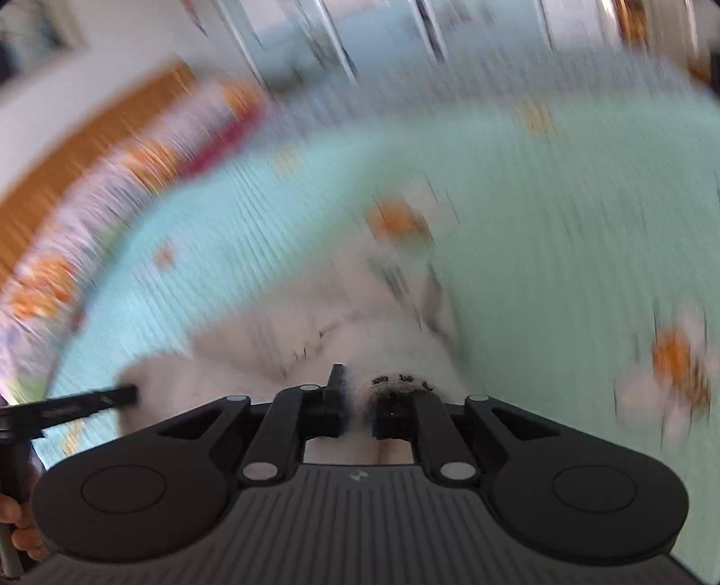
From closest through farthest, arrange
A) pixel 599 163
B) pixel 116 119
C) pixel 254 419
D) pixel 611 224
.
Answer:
pixel 254 419, pixel 611 224, pixel 599 163, pixel 116 119

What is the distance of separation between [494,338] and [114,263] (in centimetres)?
102.0

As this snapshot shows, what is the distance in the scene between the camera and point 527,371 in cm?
27.4

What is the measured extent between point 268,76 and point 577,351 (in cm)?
263.7

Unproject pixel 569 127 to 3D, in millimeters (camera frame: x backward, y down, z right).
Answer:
(-517, -334, 416)

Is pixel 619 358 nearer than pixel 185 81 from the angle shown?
Yes

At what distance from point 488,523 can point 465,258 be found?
0.379 m

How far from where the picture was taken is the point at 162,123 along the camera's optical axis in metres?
1.208

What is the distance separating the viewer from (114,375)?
1.695ft

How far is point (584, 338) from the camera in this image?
0.877 ft

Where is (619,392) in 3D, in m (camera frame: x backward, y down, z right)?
(-0.219, 0.086, 0.223)

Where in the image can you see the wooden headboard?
(67, 179)

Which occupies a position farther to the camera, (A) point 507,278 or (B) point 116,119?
(B) point 116,119

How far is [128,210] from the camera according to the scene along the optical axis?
0.830 metres

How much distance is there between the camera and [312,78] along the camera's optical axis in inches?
80.75

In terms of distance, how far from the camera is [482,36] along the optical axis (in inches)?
60.32

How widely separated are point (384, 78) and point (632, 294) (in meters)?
1.373

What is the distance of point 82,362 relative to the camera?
61.0 centimetres
